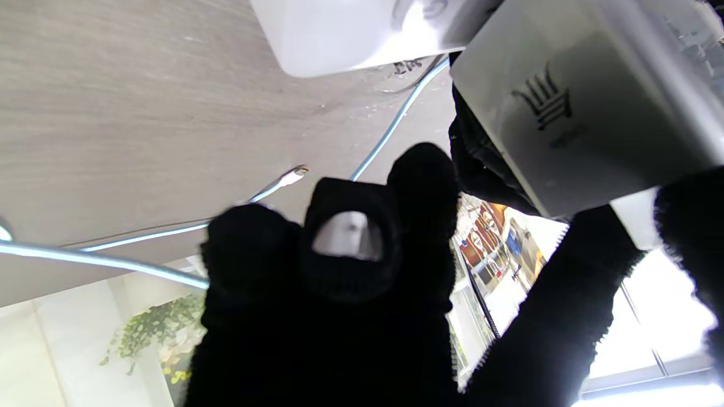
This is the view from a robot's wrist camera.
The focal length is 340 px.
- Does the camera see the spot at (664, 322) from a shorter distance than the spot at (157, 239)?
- no
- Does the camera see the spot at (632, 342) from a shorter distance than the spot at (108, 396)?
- no
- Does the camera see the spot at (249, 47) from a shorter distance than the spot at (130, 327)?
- yes
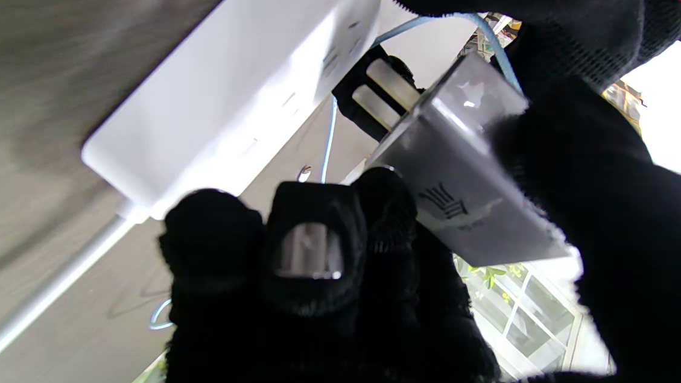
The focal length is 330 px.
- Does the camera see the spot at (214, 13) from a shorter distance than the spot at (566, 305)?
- yes
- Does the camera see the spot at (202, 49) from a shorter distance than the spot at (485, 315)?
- yes
